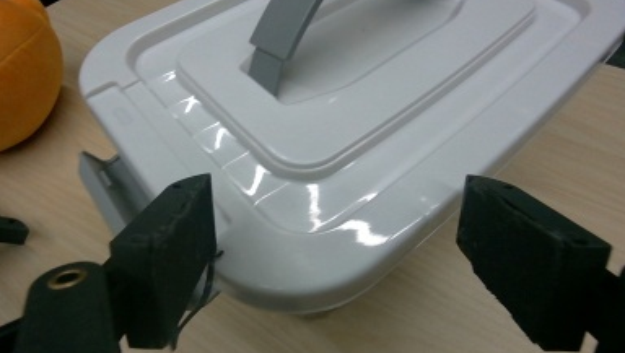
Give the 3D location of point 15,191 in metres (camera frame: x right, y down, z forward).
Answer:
(-0.239, 0.012, 0.276)

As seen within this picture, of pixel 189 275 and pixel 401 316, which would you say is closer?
pixel 189 275

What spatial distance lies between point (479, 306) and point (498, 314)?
0.038 ft

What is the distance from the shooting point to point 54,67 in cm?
29.9

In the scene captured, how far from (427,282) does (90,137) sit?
30.2cm

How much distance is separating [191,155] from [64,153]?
0.230 m

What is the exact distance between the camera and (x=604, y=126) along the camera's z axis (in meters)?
0.303

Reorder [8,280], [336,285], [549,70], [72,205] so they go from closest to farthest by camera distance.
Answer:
[336,285] → [549,70] → [8,280] → [72,205]

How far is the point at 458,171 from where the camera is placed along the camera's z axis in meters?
0.120

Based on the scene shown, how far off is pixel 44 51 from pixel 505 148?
34.7cm

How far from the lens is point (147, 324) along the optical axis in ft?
0.218

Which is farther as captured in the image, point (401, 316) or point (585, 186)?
point (585, 186)

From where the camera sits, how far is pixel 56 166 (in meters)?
0.290

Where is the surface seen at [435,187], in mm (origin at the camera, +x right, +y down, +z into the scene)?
(40, 4, 115)

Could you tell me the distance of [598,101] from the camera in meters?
0.319

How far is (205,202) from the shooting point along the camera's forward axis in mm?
88

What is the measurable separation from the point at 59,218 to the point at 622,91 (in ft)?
1.610

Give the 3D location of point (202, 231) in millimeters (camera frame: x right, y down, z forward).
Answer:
(-27, 13, 85)

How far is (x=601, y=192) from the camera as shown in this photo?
26.7 centimetres

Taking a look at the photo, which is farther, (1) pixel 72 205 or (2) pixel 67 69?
(2) pixel 67 69

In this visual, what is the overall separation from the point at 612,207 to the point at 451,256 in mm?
130

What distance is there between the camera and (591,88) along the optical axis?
0.329 meters

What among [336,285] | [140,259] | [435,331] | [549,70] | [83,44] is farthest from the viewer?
[83,44]
